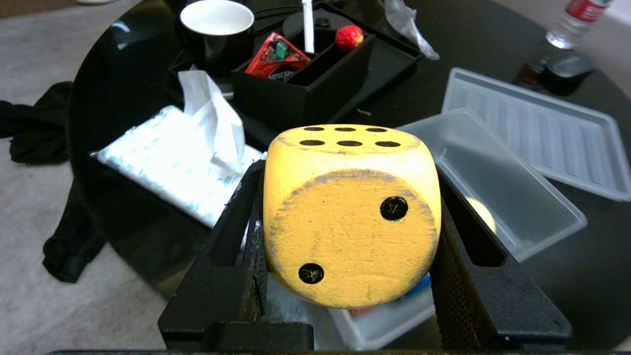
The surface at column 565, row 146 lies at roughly 47.2 centimeters from the camera.
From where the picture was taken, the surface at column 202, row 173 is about 33.7 centimeters away.
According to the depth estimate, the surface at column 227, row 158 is 30.4 centimeters from the camera.
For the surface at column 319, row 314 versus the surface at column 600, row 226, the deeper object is the surface at column 600, row 226.
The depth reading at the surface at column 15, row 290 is 67.1 centimeters.
